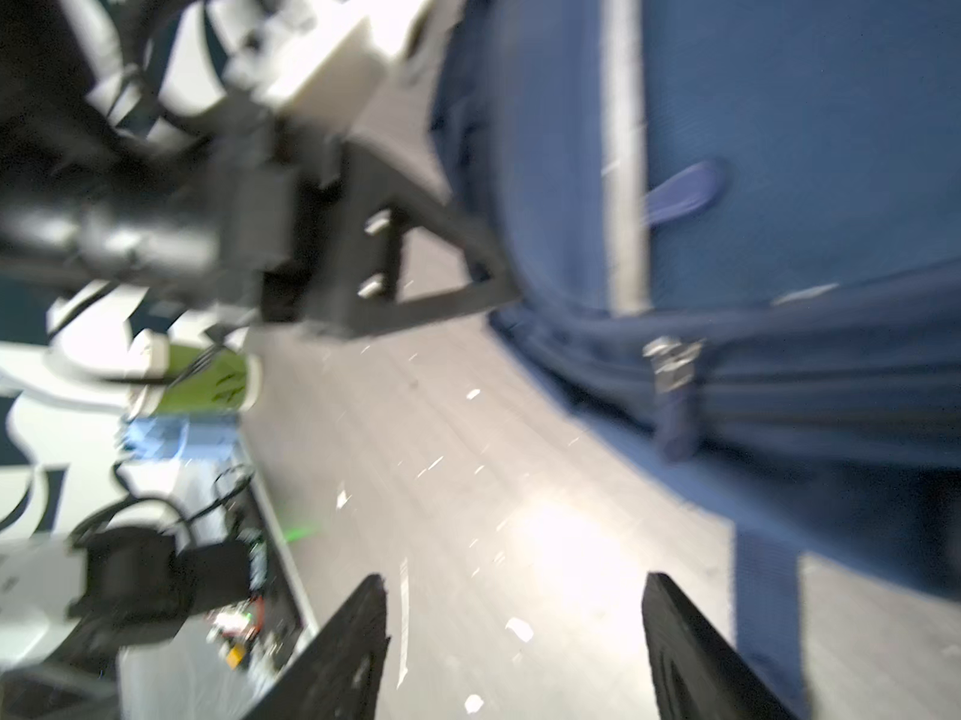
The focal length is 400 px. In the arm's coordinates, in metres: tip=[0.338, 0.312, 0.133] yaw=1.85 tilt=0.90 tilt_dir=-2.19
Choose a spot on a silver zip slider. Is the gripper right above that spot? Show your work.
Silver zip slider: pixel (673, 356)
Where the gripper would land: (529, 592)
Error right in the image ~ 0.025 m
Error up in the image ~ 0.056 m
Image right, in the arm's axes = (cos(yaw), sin(yaw)) = (cos(1.85), sin(1.85)) = (-0.276, 0.961)
Image up, in the arm's axes = (-sin(yaw), cos(yaw)) = (-0.961, -0.276)
Move = error right * image right + error up * image up = 0.025 * (-0.276, 0.961) + 0.056 * (-0.961, -0.276) = (-0.061, 0.009) m
New position = tip + move = (0.338, 0.312) + (-0.061, 0.009) = (0.277, 0.321) m
Distance to move = sqrt((-0.061)**2 + 0.009**2) = 0.062 m
Lined up (within 0.02 m)? 0.062 >= 0.02, so no
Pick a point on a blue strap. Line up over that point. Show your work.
Blue strap: pixel (769, 638)
Where the gripper would land: (529, 592)
Error right in the image ~ 0.029 m
Error up in the image ~ -0.038 m
Image right, in the arm's axes = (cos(yaw), sin(yaw)) = (cos(1.85), sin(1.85)) = (-0.276, 0.961)
Image up, in the arm's axes = (-sin(yaw), cos(yaw)) = (-0.961, -0.276)
Move = error right * image right + error up * image up = 0.029 * (-0.276, 0.961) + (-0.038) * (-0.961, -0.276) = (0.029, 0.038) m
New position = tip + move = (0.338, 0.312) + (0.029, 0.038) = (0.367, 0.350) m
Distance to move = sqrt(0.029**2 + 0.038**2) = 0.048 m
Already lined up (within 0.02 m)? 0.048 >= 0.02, so no
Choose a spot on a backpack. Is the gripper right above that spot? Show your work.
Backpack: pixel (825, 326)
Where the gripper would land: (529, 592)
Error right in the image ~ 0.062 m
Error up in the image ~ 0.059 m
Image right, in the arm's axes = (cos(yaw), sin(yaw)) = (cos(1.85), sin(1.85)) = (-0.276, 0.961)
Image up, in the arm's axes = (-sin(yaw), cos(yaw)) = (-0.961, -0.276)
Move = error right * image right + error up * image up = 0.062 * (-0.276, 0.961) + 0.059 * (-0.961, -0.276) = (-0.074, 0.043) m
New position = tip + move = (0.338, 0.312) + (-0.074, 0.043) = (0.264, 0.355) m
Distance to move = sqrt((-0.074)**2 + 0.043**2) = 0.086 m
Lined up (within 0.02 m)? 0.086 >= 0.02, so no
